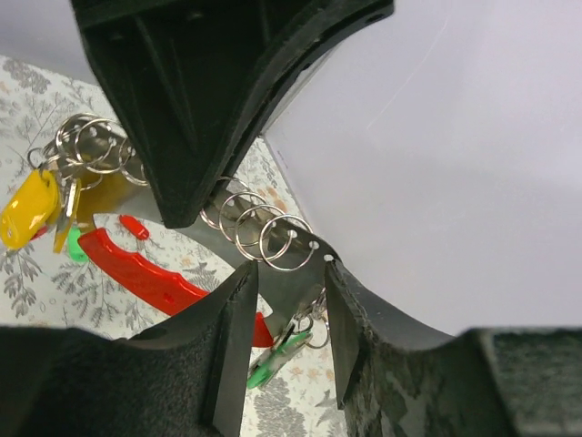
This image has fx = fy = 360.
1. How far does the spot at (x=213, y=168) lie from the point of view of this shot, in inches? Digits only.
5.2
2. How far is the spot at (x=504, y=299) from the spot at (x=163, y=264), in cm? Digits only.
56.1
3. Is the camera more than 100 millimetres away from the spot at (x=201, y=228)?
Yep.
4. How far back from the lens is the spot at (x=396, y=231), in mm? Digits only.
735
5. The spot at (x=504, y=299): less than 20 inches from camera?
Nope.
